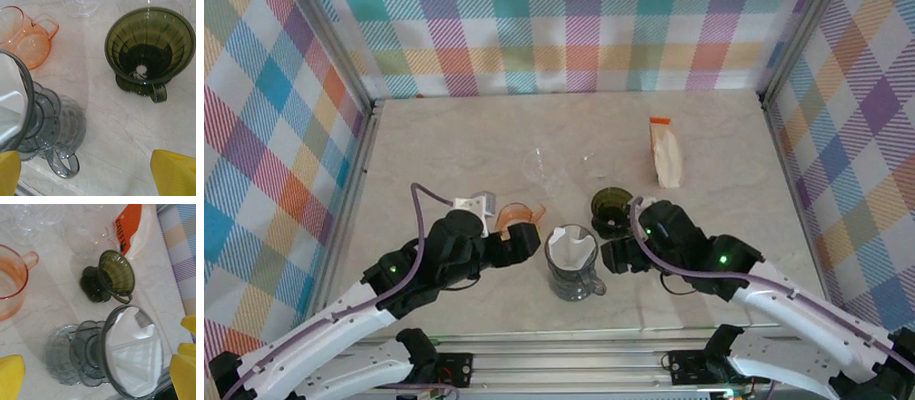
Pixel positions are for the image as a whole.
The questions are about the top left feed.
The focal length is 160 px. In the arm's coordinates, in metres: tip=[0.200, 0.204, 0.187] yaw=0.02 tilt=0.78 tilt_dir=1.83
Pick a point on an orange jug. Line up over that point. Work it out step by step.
Orange jug: pixel (31, 41)
Going straight down, the gripper lands at: (109, 151)
Offset right in the picture ≈ -0.158 m
Offset up in the picture ≈ 0.231 m
Picture right, in the arm's axes = (cos(yaw), sin(yaw)) = (cos(0.02), sin(0.02)) = (1.000, 0.020)
Picture up, in the arm's axes = (-sin(yaw), cos(yaw)) = (-0.020, 1.000)
Move = offset right × picture right + offset up × picture up = -0.158 × (1.000, 0.020) + 0.231 × (-0.020, 1.000) = (-0.163, 0.228) m
Goal = tip + move = (0.200, 0.204) + (-0.163, 0.228) = (0.037, 0.432) m
Distance to move = √((-0.163)² + 0.228²) = 0.280 m
Already lined up (within 0.02 m)? 0.280 ≥ 0.02, so no
